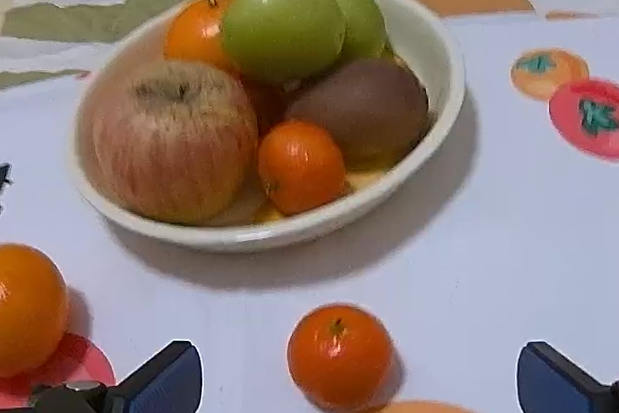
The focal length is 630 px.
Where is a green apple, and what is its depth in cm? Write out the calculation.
Position in the image: (282, 23)
Opposite edges: (231, 2), (339, 56)
Apparent size = √((339 − 231)² + (56 − 2)²) = 121 px
Actual size ≈ 5.5 cm
Depth = focal length × actual size / apparent size = 630 × 5.5 / 121 = 28.6 cm
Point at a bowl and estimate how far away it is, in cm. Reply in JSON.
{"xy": [419, 35], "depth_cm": 32.6}
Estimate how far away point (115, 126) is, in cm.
23.9
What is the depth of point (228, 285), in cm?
26.4
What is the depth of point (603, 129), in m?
0.304
